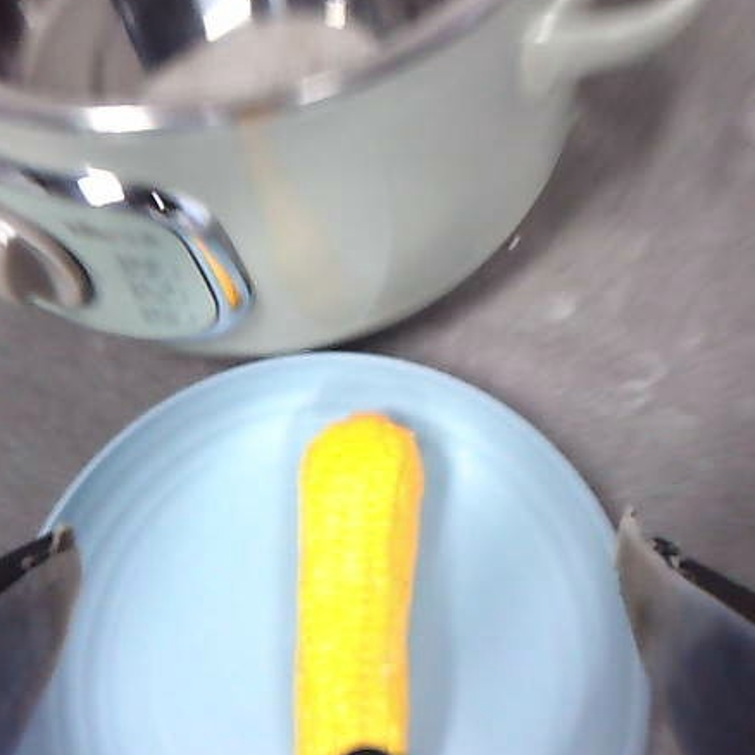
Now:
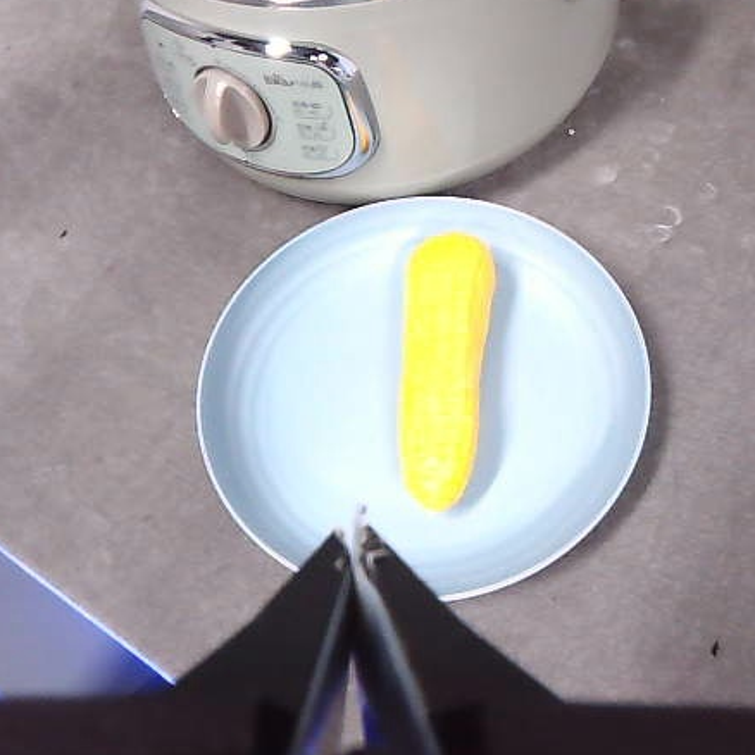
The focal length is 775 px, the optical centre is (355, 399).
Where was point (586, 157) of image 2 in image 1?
[535, 280]
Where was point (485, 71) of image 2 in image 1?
[403, 209]
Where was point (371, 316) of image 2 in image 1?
[256, 522]
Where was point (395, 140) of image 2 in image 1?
[278, 291]
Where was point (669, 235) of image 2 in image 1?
[647, 396]
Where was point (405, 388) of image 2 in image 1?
[305, 677]
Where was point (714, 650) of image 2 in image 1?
out of view
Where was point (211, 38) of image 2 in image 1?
out of view
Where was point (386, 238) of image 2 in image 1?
[275, 407]
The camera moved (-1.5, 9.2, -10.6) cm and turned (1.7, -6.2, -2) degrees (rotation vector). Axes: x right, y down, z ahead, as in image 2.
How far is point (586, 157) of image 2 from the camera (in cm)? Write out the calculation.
In image 1: (535, 280)
Lens distortion: small
Without the rotation = (535, 280) rotated by (-1.7, 6.2, 2) degrees = (629, 308)
Shift in y = 308 − 157 = 151 px
Pixels from centre = 308 − 399 = -91 px
Depth = (focal length × move down − pixels from centre × move ahead) / shift = (775 × 9.2 − (-91) × (-10.6)) / 151 = (7130 − 964.6) / 151 = 6165.4 / 151 = 40.8 cm
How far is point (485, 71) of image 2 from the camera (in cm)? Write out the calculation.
In image 1: (403, 209)
Lens distortion: small
Without the rotation = (403, 209) rotated by (-1.7, 6.2, 2) degrees = (494, 234)
Shift in y = 234 − 71 = 163 px
Pixels from centre = 234 − 399 = -165 px
Depth = (focal length × move down − pixels from centre × move ahead) / shift = (775 × 9.2 − (-165) × (-10.6)) / 163 = (7130 − 1749) / 163 = 5381 / 163 = 33.0 cm
